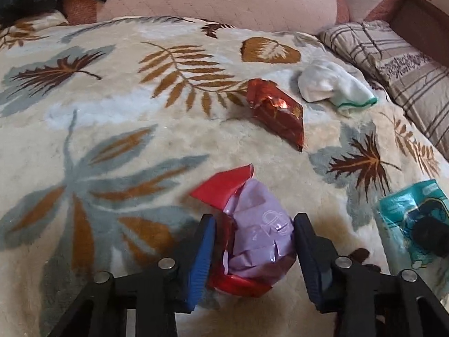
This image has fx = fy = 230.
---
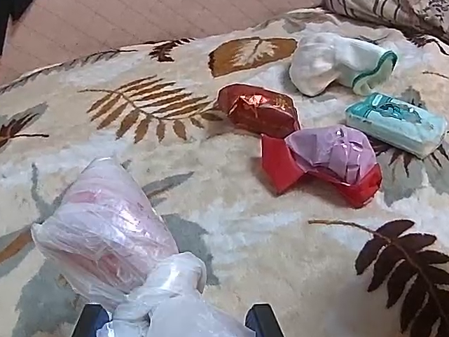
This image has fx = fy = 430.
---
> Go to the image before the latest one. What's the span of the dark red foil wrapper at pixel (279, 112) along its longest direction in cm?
7.0
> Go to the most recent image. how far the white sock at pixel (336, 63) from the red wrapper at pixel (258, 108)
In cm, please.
11.8
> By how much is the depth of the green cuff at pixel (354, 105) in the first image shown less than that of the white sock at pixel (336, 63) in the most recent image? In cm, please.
10.6
